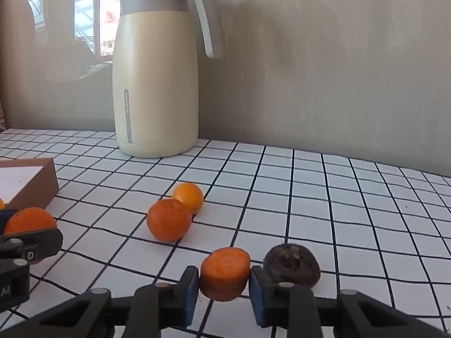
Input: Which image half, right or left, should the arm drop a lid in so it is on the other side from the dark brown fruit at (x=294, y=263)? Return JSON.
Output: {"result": "left"}
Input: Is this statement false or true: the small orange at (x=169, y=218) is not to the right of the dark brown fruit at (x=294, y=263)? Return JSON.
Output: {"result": "true"}
